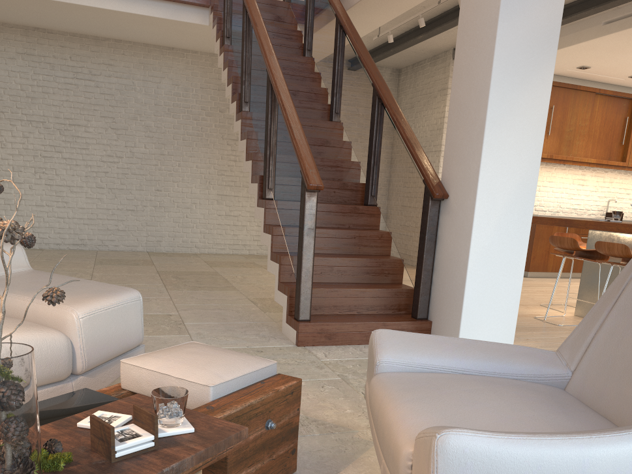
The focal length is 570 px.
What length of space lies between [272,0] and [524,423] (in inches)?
273

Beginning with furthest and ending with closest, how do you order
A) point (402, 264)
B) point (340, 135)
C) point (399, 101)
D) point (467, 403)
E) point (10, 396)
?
point (399, 101)
point (340, 135)
point (402, 264)
point (467, 403)
point (10, 396)

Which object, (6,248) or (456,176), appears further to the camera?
(456,176)

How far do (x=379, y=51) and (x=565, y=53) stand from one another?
8.14 feet

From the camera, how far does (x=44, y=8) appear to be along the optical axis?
281 inches

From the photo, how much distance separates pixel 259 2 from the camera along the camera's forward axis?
24.3 feet

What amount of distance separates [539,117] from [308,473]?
277 cm

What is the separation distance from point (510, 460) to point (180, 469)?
70 cm

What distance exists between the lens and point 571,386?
177 cm

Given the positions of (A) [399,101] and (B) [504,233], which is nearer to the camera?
(B) [504,233]

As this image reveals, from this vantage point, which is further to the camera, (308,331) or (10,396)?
(308,331)

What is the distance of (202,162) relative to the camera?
8.83 meters

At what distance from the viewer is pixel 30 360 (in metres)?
1.02

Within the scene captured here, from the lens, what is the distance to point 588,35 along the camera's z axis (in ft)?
21.9

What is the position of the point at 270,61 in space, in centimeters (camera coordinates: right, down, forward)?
(-34, -132, 466)

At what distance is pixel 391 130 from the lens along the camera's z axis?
4.67m

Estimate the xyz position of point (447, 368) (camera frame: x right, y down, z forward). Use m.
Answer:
(0.45, 0.44, 1.88)

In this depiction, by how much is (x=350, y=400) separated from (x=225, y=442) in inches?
58.5

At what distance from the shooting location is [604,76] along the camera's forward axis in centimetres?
826

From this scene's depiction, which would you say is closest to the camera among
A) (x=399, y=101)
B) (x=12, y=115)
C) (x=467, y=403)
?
(x=467, y=403)

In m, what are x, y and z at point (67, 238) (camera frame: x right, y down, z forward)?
(-3.55, 0.04, 8.29)

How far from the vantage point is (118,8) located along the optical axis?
7017 mm

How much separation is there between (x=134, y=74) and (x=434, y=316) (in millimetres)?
6223
